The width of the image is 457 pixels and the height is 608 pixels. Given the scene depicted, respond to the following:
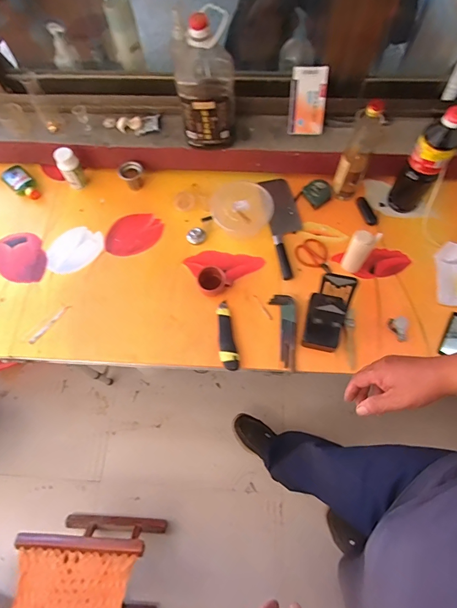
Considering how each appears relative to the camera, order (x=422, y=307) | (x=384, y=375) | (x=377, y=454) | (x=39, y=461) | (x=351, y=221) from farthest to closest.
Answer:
(x=39, y=461)
(x=351, y=221)
(x=422, y=307)
(x=377, y=454)
(x=384, y=375)

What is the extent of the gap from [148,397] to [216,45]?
3.426 ft

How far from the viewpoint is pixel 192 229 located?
2.888 feet

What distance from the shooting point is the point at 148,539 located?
1.08 m

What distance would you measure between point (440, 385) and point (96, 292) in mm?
715

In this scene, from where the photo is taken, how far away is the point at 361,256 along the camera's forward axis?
76.8 cm

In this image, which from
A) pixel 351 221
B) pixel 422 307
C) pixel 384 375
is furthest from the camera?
pixel 351 221

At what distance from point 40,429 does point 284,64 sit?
1.36 m

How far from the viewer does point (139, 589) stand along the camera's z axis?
104.0cm

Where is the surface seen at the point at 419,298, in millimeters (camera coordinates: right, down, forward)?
(432, -13, 805)

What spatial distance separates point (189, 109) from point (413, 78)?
0.51 metres

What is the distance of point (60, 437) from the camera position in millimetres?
1220

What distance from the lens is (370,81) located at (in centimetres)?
84.0

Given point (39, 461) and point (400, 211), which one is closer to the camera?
point (400, 211)

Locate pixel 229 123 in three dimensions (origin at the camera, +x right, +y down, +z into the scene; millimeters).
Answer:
(2, -418, 824)

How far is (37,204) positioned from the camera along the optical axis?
95.1 cm

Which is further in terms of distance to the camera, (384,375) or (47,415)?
(47,415)

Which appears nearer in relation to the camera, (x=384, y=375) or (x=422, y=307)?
(x=384, y=375)

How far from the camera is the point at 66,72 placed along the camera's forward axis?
34.10 inches

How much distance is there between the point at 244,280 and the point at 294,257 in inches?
5.57

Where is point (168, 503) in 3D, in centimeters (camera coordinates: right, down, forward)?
(-19.1, 63.9, 113.6)

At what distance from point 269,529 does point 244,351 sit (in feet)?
2.21

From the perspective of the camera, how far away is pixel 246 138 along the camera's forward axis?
0.87m
